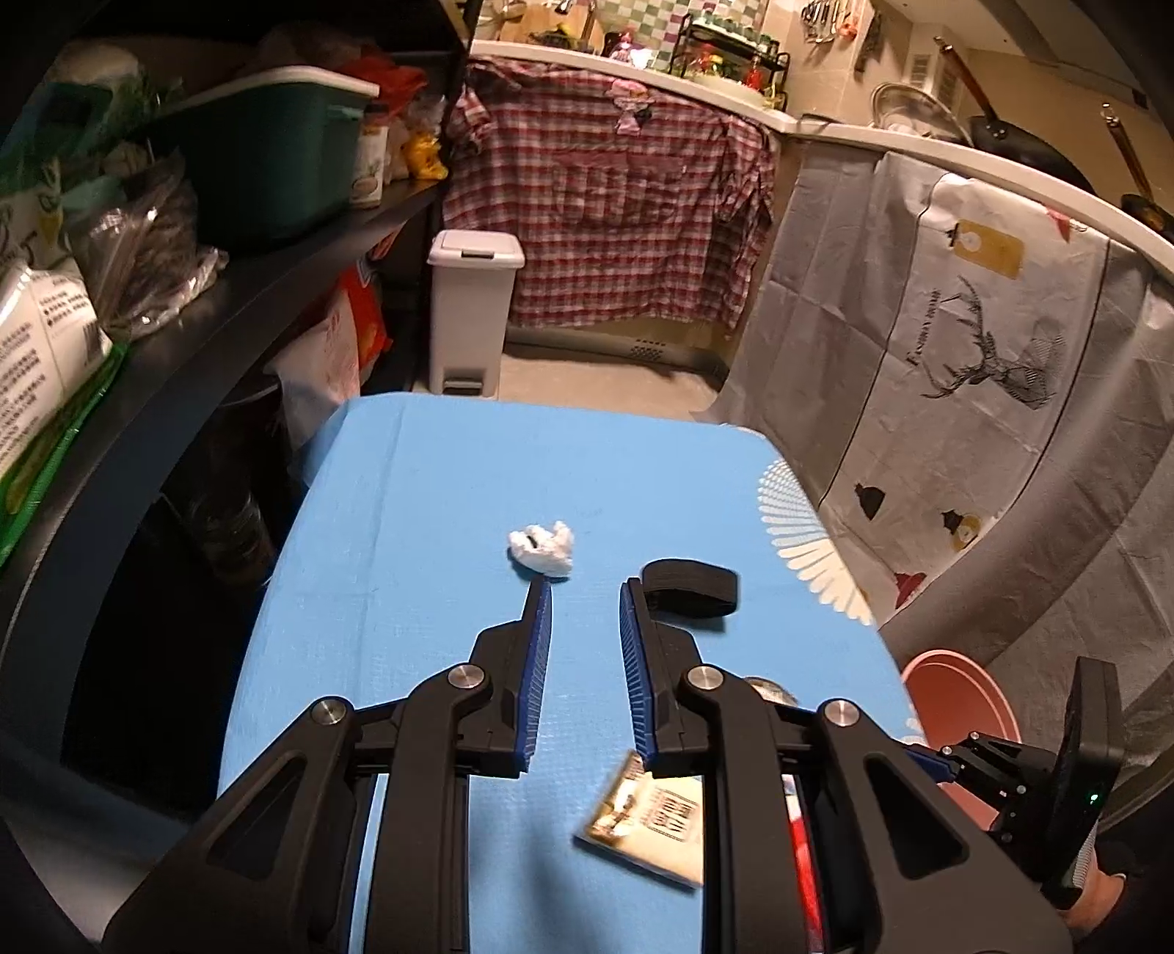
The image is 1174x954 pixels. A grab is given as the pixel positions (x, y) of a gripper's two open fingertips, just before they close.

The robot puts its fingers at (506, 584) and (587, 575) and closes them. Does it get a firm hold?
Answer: No

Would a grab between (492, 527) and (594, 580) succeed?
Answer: Yes

